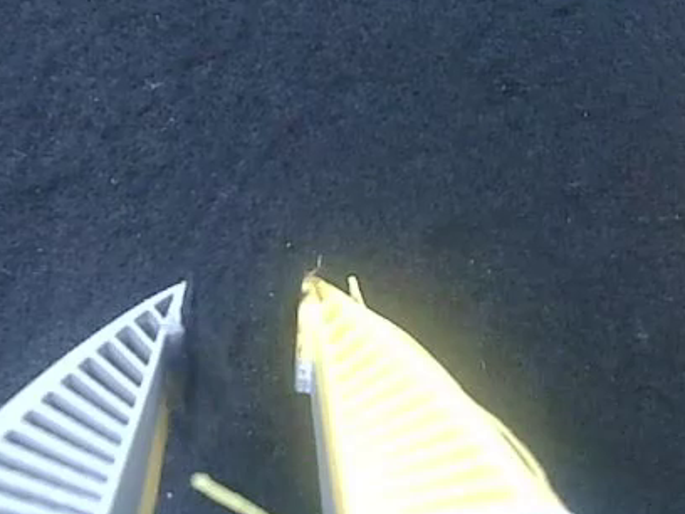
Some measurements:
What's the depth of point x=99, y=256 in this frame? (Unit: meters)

0.177m

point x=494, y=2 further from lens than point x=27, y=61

Yes

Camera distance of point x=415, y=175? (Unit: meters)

0.204m

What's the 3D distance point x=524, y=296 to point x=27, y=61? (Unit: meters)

0.141m

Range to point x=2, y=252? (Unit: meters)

0.172m

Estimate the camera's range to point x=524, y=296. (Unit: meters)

0.198m

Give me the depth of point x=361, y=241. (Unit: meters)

0.193m

